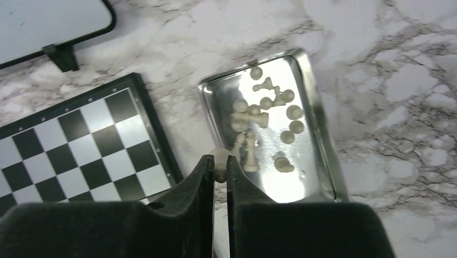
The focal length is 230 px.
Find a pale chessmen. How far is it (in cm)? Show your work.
Pixel: (251, 166)
Edge pixels: (251, 131), (251, 171)
Size in the image = 171 - 131 = 40 px
Real size ≈ 4.7 cm
Distance from the camera = focal length · real size / size in the image = 230 · 4.7 / 40 = 27.0 cm
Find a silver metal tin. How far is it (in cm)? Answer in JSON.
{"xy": [313, 184], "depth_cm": 28.6}
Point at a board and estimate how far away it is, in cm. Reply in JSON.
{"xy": [86, 151], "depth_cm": 27.8}
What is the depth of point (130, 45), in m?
0.278
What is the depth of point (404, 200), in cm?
28.7
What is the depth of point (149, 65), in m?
0.280
